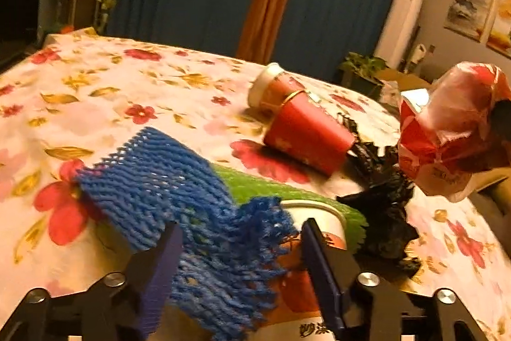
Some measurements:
Which of the red cup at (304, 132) or the potted plant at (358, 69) could the wrist camera touch with a longer straight move?
The potted plant.
A shout from the camera bounces off each object. Which of the potted plant or the red cup sends its echo back slower?
The potted plant.
